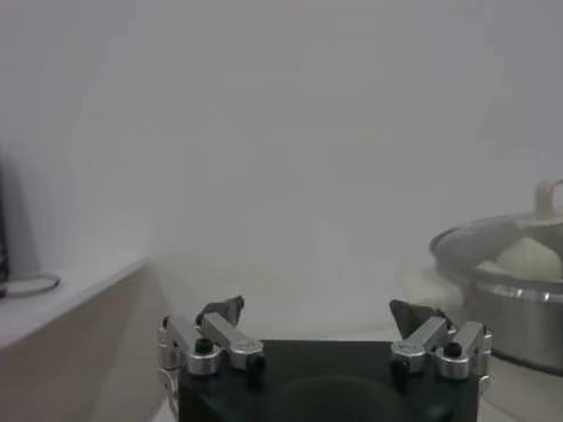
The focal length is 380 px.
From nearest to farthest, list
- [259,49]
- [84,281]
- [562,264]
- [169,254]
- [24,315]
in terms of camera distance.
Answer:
1. [562,264]
2. [24,315]
3. [84,281]
4. [259,49]
5. [169,254]

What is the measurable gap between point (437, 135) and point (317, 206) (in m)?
0.252

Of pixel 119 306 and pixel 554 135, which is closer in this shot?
pixel 554 135

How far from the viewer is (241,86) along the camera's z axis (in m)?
0.694

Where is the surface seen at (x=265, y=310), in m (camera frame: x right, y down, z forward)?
(-0.030, 0.192, 0.733)

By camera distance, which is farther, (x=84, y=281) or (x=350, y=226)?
(x=350, y=226)

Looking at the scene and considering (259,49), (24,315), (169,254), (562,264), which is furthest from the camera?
(169,254)

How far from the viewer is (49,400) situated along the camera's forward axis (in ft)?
2.631

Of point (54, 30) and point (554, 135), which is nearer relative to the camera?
point (554, 135)

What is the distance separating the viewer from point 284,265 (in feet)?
2.361

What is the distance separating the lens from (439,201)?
2.213 feet

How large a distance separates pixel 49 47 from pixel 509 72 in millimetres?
840

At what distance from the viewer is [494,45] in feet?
2.094

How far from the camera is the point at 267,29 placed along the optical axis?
2.226ft

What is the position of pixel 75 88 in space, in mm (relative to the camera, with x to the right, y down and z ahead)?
(-386, -229, 728)

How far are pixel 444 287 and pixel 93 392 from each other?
759 millimetres

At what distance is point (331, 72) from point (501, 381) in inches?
21.44

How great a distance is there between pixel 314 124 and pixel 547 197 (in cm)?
42.1

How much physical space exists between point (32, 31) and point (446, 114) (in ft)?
2.552

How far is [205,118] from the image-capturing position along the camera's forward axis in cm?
70.7

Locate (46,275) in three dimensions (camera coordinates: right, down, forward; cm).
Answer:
(-40.8, 11.3, 67.5)

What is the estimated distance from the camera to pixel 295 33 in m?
0.674

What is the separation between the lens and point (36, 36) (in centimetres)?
72.5
